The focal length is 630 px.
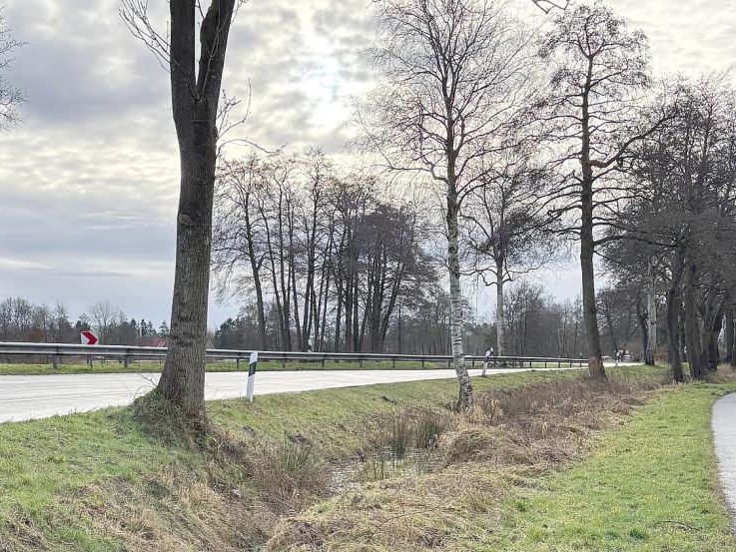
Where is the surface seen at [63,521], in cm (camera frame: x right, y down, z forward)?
(-266, 215, 536)

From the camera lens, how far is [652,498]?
23.6 ft

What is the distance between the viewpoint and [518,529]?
627cm

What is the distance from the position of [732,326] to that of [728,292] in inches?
610

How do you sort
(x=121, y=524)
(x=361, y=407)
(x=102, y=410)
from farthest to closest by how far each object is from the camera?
(x=361, y=407)
(x=102, y=410)
(x=121, y=524)

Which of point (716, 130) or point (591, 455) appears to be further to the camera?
point (716, 130)

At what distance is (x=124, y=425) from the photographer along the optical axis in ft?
26.9

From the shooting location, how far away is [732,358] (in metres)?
49.0

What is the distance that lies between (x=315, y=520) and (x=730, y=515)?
4.15 metres

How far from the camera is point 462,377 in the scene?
1658 cm

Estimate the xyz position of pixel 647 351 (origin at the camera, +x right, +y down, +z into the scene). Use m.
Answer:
(20.77, 5.66, 48.45)

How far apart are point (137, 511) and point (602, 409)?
44.3 feet

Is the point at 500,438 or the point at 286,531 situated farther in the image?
the point at 500,438

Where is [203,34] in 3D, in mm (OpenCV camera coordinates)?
(-2403, -3520, 9063)

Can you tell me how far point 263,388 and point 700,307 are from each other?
34504 mm

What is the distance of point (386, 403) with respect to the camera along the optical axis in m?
16.2

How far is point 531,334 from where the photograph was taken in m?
71.7

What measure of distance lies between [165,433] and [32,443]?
6.01ft

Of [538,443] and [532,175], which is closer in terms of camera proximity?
[538,443]

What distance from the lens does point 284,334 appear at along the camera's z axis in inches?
1614

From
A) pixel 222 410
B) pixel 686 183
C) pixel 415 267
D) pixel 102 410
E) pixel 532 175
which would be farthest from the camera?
pixel 415 267

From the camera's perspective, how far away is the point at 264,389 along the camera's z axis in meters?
14.6

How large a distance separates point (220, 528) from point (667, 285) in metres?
34.5
